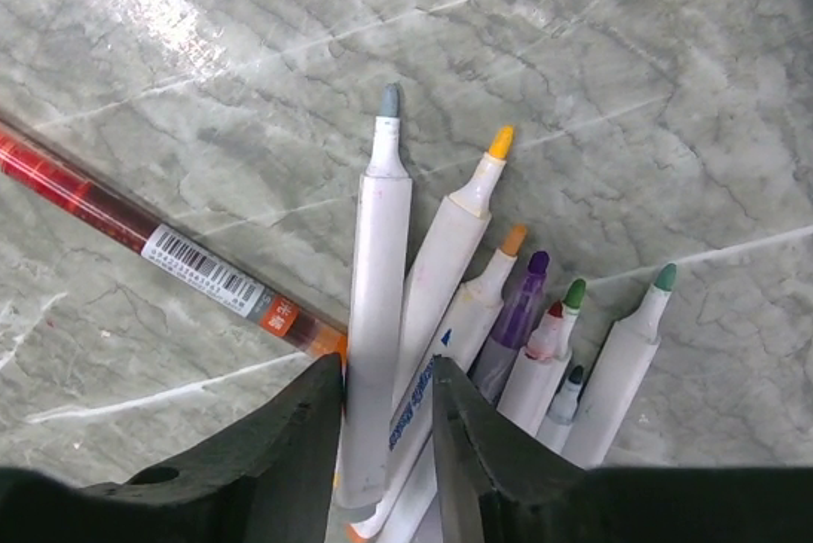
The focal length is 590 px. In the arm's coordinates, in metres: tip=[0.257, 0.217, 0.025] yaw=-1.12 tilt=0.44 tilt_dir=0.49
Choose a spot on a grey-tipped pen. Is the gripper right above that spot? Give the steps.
Grey-tipped pen: at (376, 271)
Spot straight below the gripper: (384, 368)
Offset right in the image ≈ -0.002 m
Offset up in the image ≈ 0.026 m
Image right, in the arm's axes = (cos(yaw), sin(yaw)) = (cos(-1.12), sin(-1.12)) = (0.436, -0.900)
Image up, in the arm's axes = (-sin(yaw), cos(yaw)) = (0.900, 0.436)
Move = offset right × image right + offset up × image up = -0.002 × (0.436, -0.900) + 0.026 × (0.900, 0.436) = (0.023, 0.013) m
Target = tip + move = (0.257, 0.217) + (0.023, 0.013) = (0.280, 0.230) m
Length of the move = √(0.023² + 0.013²) = 0.026 m
Lined up (within 0.02 m)? 0.026 ≥ 0.02, so no
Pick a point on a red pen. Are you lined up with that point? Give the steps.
Red pen: at (112, 219)
Spot straight below the gripper: (384, 368)
Offset right in the image ≈ -0.065 m
Offset up in the image ≈ 0.038 m
Image right, in the arm's axes = (cos(yaw), sin(yaw)) = (cos(-1.12), sin(-1.12)) = (0.436, -0.900)
Image up, in the arm's axes = (-sin(yaw), cos(yaw)) = (0.900, 0.436)
Move = offset right × image right + offset up × image up = -0.065 × (0.436, -0.900) + 0.038 × (0.900, 0.436) = (0.006, 0.075) m
Target = tip + move = (0.257, 0.217) + (0.006, 0.075) = (0.263, 0.292) m
Length of the move = √(0.006² + 0.075²) = 0.075 m
Lined up (within 0.02 m)? 0.075 ≥ 0.02, so no
